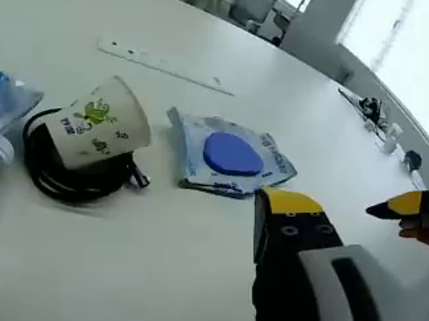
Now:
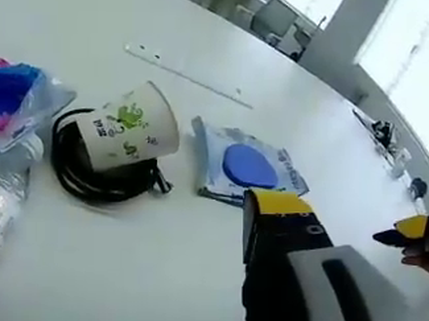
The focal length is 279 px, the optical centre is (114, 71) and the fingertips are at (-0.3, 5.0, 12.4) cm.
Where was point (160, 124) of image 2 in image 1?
[129, 118]
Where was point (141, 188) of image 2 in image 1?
[118, 183]
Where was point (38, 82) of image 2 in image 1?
[1, 85]
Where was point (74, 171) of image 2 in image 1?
[48, 171]
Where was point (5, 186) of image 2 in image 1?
out of view
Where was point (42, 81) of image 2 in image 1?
[5, 83]
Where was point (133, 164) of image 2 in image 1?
[107, 160]
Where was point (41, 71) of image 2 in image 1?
[3, 74]
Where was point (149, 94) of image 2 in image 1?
[116, 88]
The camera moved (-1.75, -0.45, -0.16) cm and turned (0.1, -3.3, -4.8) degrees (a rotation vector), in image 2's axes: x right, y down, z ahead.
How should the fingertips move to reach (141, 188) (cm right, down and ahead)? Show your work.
In image 1: (118, 183)
Lens distortion: too large to triangulate
Depth ≈ 24.9 cm
Right of the camera ≈ 2.6 cm
Down from the camera ≈ 11.1 cm
Offset = (right, down, depth) - fingertips = (2.6, 11.1, 24.9) - (-0.3, 5.0, 12.4) = (2.9, 6.1, 12.5) cm
Would the fingertips close on that exact spot? no
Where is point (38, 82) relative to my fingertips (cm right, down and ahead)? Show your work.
In image 1: (1, 85)
Lens distortion: too large to triangulate
Depth ≈ 20.5 cm
Right of the camera = (x - centre x) × depth / focal length = (38 - 114) × 20.5 / 279 = -5.6 cm
Down from the camera = (y - centre y) × depth / focal length = (82 - 71) × 20.5 / 279 = 0.8 cm
Offset = (right, down, depth) - fingertips = (-5.6, 0.8, 20.5) - (-0.3, 5.0, 12.4) = (-5.3, -4.2, 8.1) cm
Would the fingertips close on that exact spot? no
